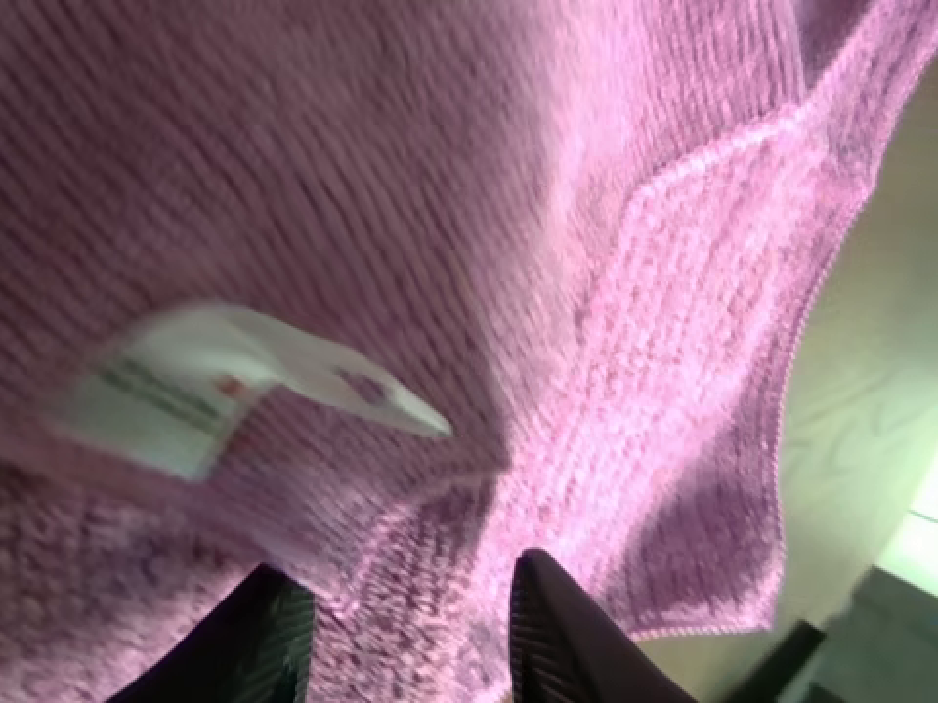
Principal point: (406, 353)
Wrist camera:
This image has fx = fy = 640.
> what's the x/y/z offset of the white tag from the fingertips in m? camera axes: x right, y down, z forward
-0.029, -0.027, -0.018
